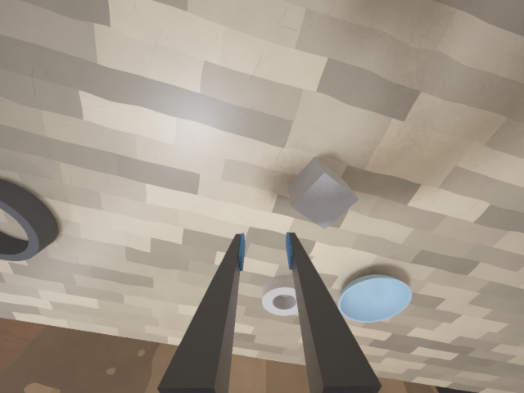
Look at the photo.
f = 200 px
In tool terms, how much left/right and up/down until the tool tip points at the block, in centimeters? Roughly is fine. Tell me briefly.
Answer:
Just 5 centimetres to the right and 3 centimetres up.
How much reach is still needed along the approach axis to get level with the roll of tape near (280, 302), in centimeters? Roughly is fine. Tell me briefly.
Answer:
Around 6 centimetres forward.
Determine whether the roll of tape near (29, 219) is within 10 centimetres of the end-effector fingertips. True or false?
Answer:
false
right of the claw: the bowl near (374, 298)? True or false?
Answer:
true
